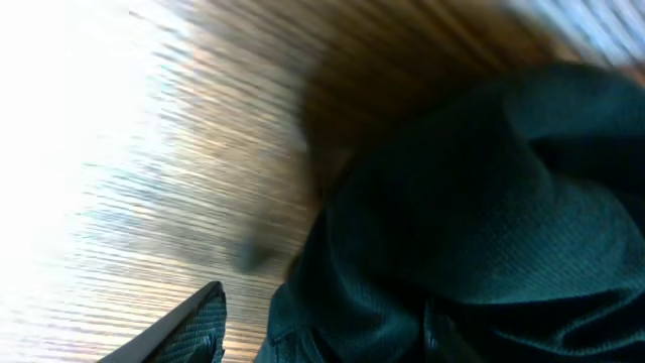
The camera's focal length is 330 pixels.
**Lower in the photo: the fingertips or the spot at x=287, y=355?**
The spot at x=287, y=355.

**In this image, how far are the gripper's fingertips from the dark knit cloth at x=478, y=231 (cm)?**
4.9 centimeters.

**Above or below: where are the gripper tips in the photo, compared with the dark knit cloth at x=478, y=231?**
Below.

